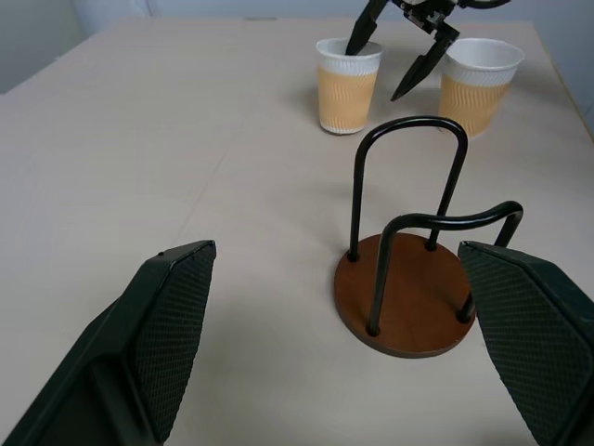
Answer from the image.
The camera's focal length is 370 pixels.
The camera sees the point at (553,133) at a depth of 38.8 centimeters.
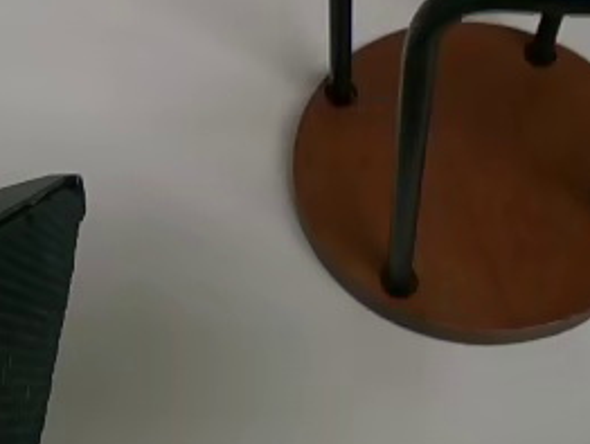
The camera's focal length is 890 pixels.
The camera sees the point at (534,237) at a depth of 23.9 centimeters.
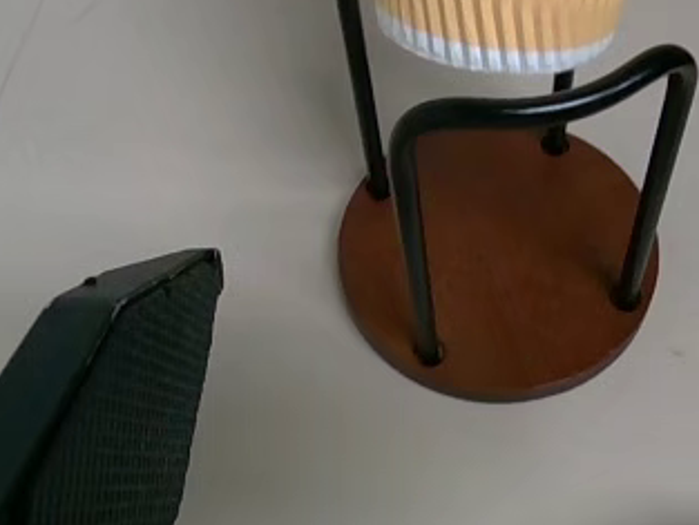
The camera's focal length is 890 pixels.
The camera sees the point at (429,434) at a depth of 26.6 centimeters.
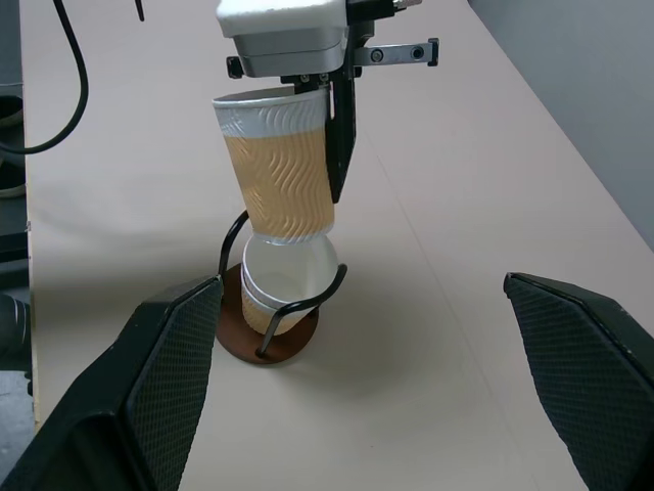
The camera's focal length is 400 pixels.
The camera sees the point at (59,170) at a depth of 41.3 centimeters.
